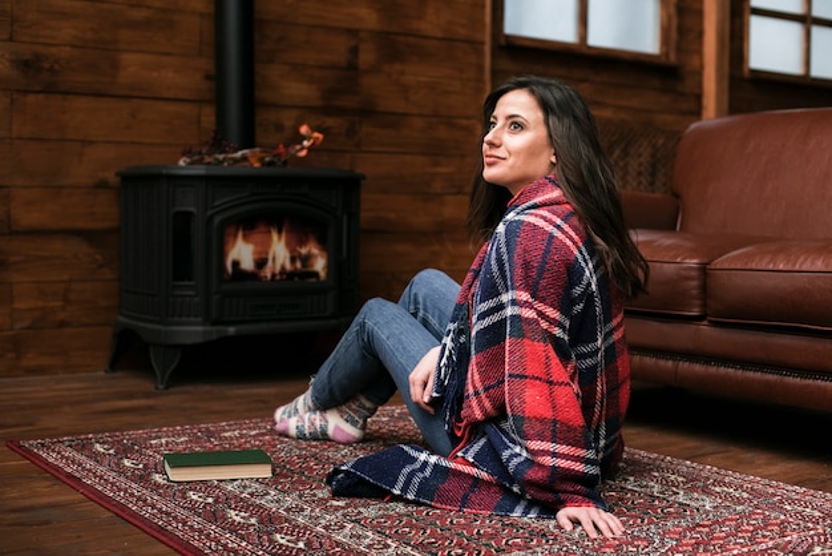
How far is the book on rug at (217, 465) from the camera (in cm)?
224.6
